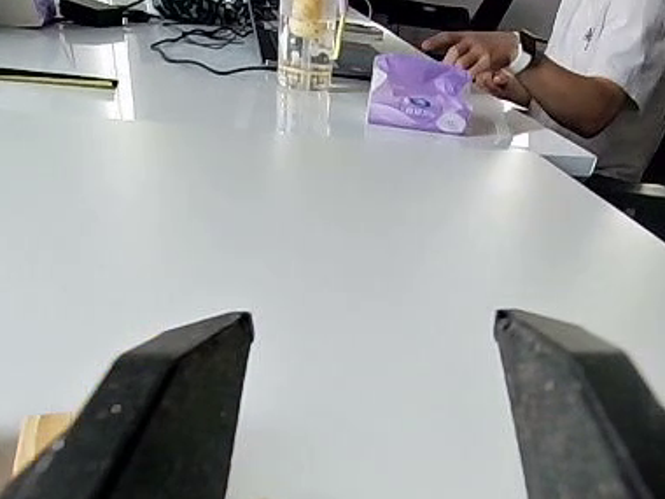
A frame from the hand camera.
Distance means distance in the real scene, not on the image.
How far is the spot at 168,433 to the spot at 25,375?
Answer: Roughly 0.178 m.
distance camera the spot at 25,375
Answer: Roughly 0.215 m.
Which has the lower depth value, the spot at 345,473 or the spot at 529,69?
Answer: The spot at 345,473.
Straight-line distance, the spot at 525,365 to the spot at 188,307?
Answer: Roughly 0.210 m.
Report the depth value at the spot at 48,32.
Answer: Roughly 0.778 m.
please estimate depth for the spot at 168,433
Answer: Roughly 0.068 m.
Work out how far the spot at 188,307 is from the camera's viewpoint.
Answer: Roughly 0.265 m.
